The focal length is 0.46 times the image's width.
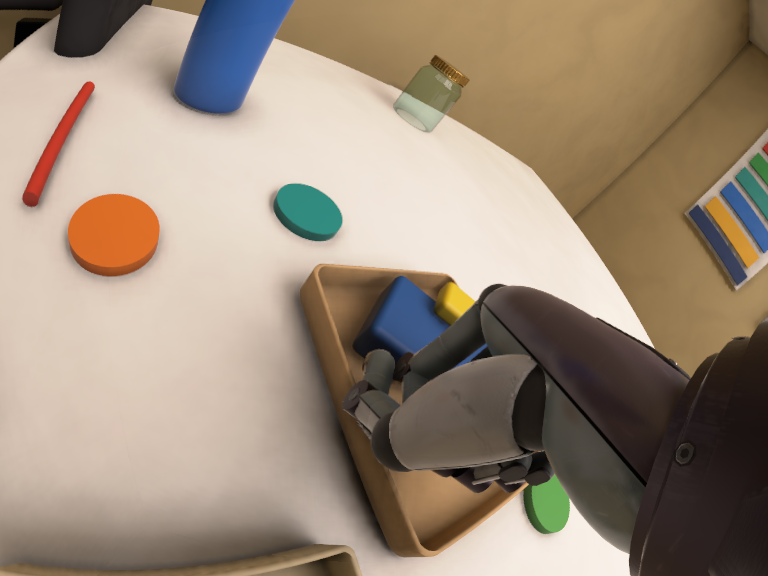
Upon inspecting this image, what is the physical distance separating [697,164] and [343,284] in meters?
2.576

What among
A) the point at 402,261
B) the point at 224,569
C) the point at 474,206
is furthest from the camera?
the point at 474,206

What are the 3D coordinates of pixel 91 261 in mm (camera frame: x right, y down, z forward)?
(-147, -13, 133)

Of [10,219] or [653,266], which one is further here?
[653,266]

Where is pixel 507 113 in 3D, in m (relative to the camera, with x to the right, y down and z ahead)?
(0.503, -0.710, 1.243)

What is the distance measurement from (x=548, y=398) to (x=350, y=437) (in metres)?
0.121

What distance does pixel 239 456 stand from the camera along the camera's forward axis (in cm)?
13.6

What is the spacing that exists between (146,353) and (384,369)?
0.115 metres

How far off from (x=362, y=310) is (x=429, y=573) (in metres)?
0.169

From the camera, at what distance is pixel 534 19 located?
87.3cm

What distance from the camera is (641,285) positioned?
1.888 m

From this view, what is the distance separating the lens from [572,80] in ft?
3.806

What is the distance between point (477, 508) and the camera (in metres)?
0.178

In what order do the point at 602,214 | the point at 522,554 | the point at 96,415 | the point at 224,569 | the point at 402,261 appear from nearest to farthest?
the point at 224,569
the point at 96,415
the point at 522,554
the point at 402,261
the point at 602,214

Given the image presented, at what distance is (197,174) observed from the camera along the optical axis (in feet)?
0.724

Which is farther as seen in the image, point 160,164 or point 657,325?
point 657,325

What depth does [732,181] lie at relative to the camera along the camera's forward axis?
1324 mm

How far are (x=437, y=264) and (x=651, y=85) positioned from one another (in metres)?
2.003

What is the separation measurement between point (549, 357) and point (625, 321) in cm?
85.0

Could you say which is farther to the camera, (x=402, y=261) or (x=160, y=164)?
(x=402, y=261)

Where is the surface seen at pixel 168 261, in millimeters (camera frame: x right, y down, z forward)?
(-121, -15, 171)

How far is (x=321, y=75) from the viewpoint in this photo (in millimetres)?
502

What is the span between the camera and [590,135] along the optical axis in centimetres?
152.1
